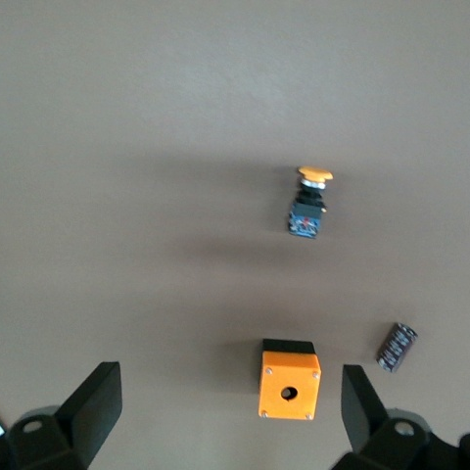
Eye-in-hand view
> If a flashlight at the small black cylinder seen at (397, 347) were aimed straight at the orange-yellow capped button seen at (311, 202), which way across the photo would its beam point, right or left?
left
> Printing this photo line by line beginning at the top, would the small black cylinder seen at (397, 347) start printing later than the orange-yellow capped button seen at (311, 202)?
yes
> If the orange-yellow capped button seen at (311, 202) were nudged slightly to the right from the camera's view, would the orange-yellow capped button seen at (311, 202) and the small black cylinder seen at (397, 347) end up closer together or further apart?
closer together
